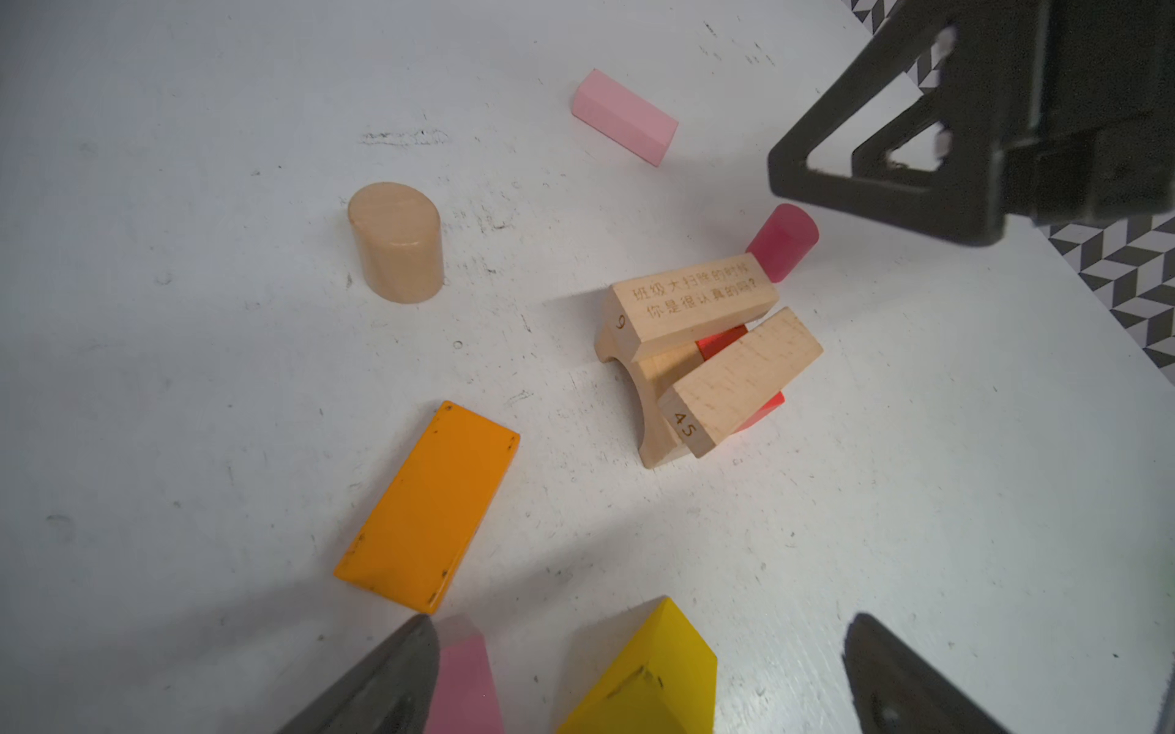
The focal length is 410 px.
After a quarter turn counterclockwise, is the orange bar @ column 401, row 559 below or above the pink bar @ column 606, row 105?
below
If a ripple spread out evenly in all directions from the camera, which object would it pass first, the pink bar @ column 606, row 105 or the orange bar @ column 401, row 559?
the orange bar
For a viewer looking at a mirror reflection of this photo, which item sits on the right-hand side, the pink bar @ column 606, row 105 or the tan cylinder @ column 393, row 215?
the tan cylinder
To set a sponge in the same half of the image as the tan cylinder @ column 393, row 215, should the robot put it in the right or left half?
left
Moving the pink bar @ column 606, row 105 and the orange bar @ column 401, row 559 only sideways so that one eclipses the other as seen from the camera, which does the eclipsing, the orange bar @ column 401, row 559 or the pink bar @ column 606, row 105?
the orange bar
